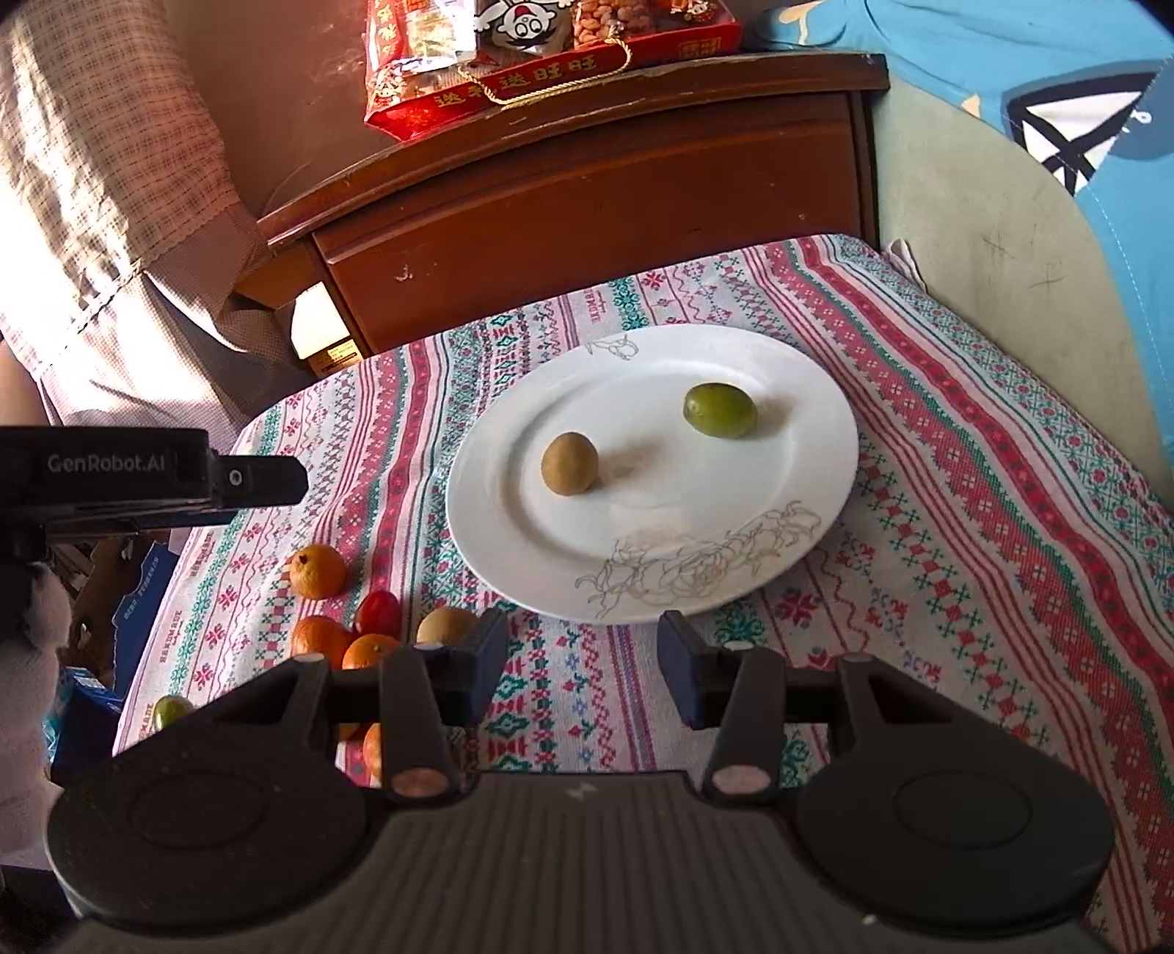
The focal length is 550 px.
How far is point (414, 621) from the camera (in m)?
0.243
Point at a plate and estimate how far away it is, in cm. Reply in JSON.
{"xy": [687, 521], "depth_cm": 23.4}
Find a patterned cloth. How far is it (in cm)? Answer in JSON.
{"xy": [996, 555], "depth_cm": 17.1}
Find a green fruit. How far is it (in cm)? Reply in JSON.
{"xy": [715, 409], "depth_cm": 25.1}
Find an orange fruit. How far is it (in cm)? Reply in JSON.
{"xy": [315, 568], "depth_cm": 25.6}
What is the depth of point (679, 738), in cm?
17.0
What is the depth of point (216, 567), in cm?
31.3
